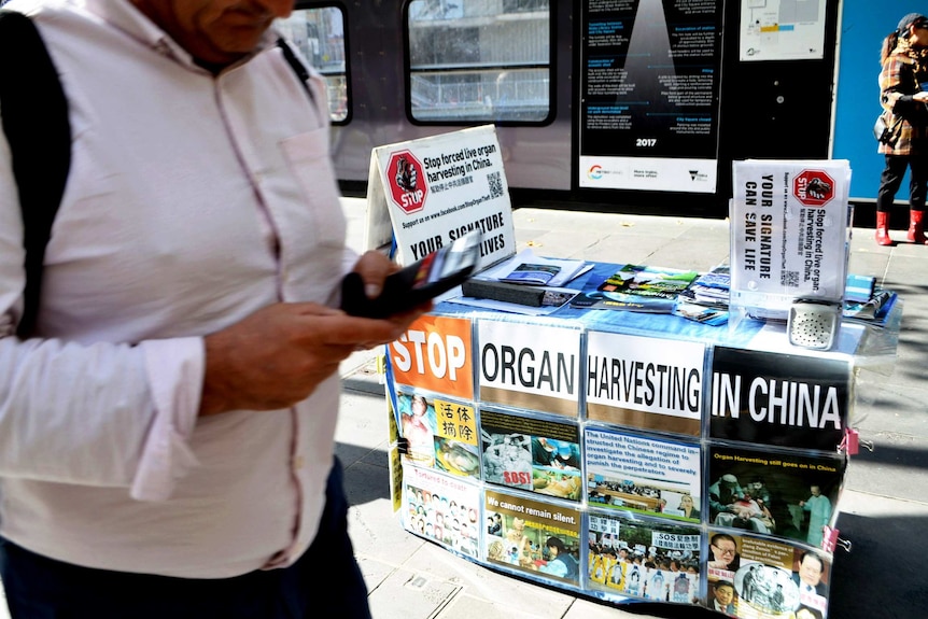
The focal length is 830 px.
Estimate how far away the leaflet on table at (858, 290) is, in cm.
285.0
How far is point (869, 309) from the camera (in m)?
2.707
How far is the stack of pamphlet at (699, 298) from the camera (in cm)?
286.5
